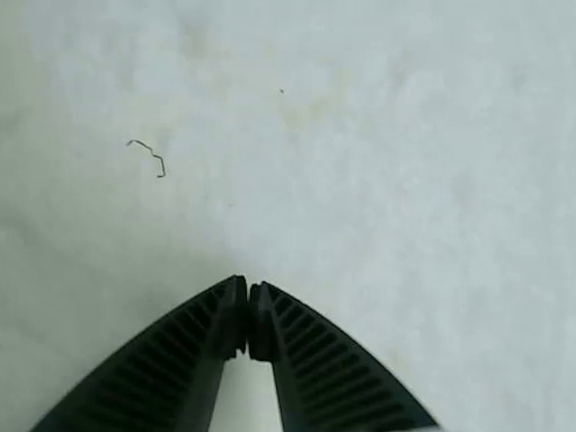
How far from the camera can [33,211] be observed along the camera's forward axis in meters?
0.136

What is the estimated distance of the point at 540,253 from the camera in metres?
0.142

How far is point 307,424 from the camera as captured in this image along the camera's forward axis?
0.278 ft

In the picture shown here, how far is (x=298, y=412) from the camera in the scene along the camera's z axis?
0.088m

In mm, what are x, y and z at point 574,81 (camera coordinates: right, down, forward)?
(83, -39, 150)

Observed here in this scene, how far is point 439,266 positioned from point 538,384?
40 mm

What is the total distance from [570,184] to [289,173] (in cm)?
7.9

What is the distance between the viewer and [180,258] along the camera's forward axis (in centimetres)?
13.6

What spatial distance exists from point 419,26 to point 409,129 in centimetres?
3.1

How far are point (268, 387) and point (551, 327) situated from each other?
78mm

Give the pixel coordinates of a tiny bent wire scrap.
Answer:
[161, 159]

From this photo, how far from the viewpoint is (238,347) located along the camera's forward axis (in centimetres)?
12.4

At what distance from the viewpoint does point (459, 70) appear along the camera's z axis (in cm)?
14.9

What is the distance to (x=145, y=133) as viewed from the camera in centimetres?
14.0

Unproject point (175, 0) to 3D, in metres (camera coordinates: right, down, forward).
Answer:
(-0.032, -0.061, 0.146)
